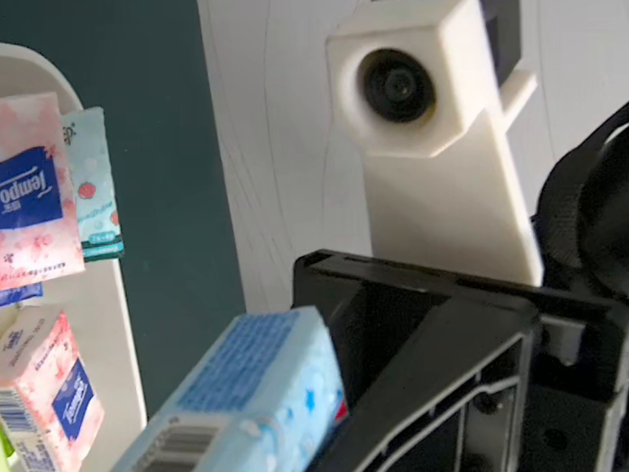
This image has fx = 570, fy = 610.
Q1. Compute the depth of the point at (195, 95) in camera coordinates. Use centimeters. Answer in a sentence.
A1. The point at (195, 95) lies at roughly 58.0 cm from the camera.

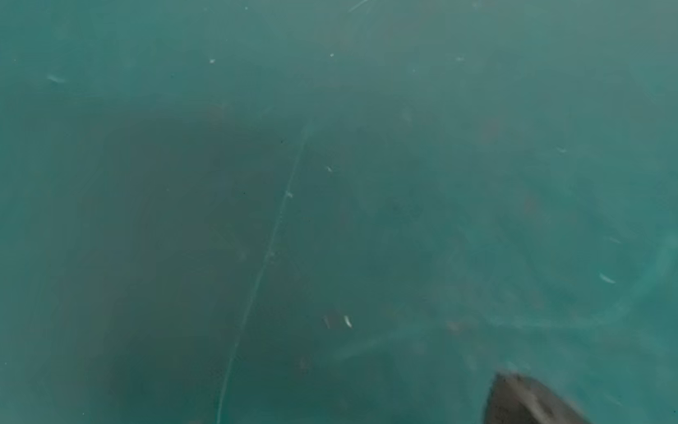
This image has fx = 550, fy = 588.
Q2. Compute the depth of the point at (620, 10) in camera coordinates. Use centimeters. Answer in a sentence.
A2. The point at (620, 10) lies at roughly 19.2 cm from the camera.

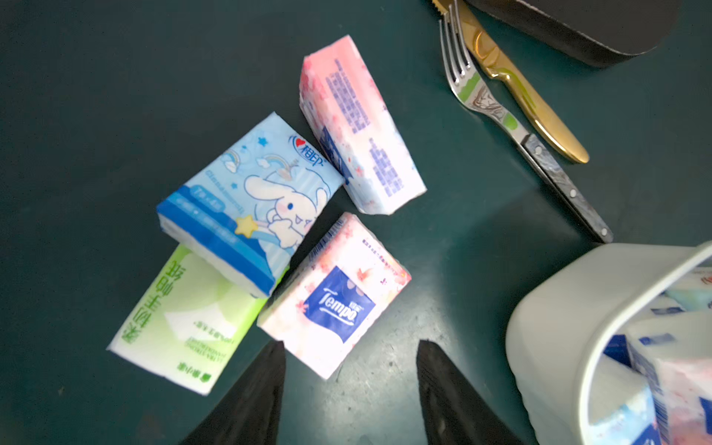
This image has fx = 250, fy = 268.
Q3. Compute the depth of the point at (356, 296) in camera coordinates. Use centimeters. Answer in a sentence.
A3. The point at (356, 296) lies at roughly 12.3 cm from the camera.

